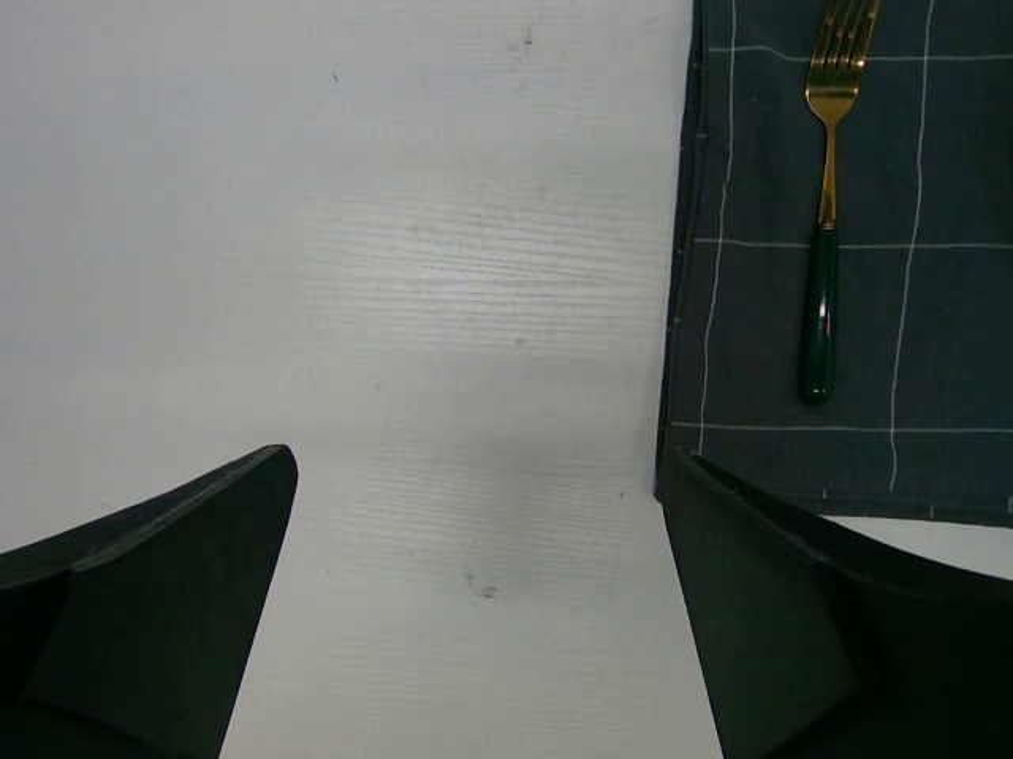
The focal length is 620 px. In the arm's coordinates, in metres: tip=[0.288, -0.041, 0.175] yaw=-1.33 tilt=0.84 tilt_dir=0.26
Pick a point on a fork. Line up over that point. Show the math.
Fork: at (842, 46)
Spot straight below the gripper: (494, 409)
Error right in the image ≈ 0.160 m
Error up in the image ≈ 0.171 m
Image right, in the arm's axes = (cos(yaw), sin(yaw)) = (cos(-1.33), sin(-1.33)) = (0.238, -0.971)
Image up, in the arm's axes = (-sin(yaw), cos(yaw)) = (0.971, 0.238)
Move = error right × image right + error up × image up = 0.160 × (0.238, -0.971) + 0.171 × (0.971, 0.238) = (0.204, -0.115) m
Target = tip + move = (0.288, -0.041) + (0.204, -0.115) = (0.492, -0.156) m
Distance to move = √(0.204² + (-0.115)²) = 0.234 m
Lined up already (within 0.02 m)? 0.234 ≥ 0.02, so no
